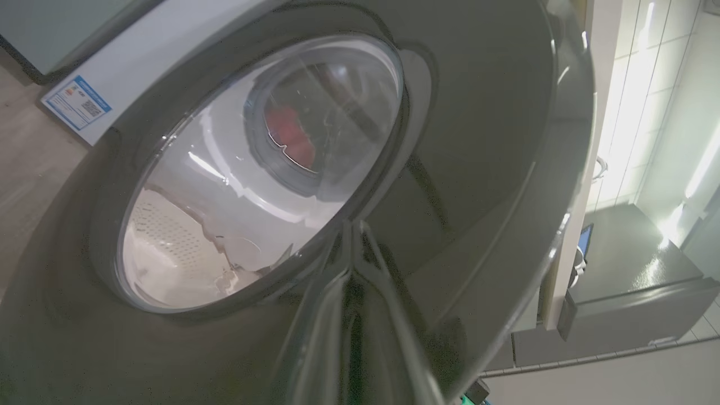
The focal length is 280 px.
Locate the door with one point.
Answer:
(478, 140)

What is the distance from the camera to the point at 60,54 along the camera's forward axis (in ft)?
1.305

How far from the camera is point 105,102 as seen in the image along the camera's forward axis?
0.452m

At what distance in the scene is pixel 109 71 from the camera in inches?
16.31

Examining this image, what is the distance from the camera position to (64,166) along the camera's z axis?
0.491m

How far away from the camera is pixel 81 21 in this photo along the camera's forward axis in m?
0.366

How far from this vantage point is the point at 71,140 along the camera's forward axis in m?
0.505

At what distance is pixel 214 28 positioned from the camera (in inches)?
14.49

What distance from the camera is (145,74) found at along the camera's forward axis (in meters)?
0.416
